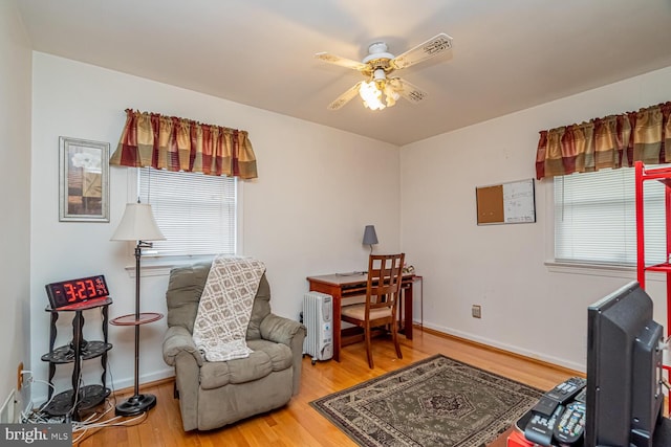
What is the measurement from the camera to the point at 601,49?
7.56 ft

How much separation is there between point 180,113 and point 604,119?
11.7ft

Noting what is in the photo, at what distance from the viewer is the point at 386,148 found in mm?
4535

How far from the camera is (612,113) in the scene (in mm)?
2816

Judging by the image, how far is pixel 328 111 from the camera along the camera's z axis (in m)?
3.44

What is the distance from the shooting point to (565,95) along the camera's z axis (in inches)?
120

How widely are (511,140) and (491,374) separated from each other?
2305 millimetres

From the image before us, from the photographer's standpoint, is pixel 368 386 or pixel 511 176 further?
pixel 511 176

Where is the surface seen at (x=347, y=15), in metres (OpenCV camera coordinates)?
(0.07, -1.20, 1.93)

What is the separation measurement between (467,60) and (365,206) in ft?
7.08

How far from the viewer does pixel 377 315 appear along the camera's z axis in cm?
327

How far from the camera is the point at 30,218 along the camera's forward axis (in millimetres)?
2297

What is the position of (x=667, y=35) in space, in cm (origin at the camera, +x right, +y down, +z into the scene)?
(211, -120, 214)

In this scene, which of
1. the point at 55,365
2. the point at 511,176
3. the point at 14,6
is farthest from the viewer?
the point at 511,176

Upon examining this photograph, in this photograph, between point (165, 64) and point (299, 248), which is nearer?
point (165, 64)

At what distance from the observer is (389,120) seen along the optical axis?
3.69 metres

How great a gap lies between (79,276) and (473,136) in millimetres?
3969

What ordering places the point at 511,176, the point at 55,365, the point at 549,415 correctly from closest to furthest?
the point at 549,415
the point at 55,365
the point at 511,176

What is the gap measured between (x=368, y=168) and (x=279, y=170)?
131 centimetres

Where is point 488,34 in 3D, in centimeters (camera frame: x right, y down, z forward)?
(96, -120, 212)

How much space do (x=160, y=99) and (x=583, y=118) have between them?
12.1 feet

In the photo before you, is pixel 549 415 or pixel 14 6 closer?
pixel 549 415

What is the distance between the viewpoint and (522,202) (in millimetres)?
3402
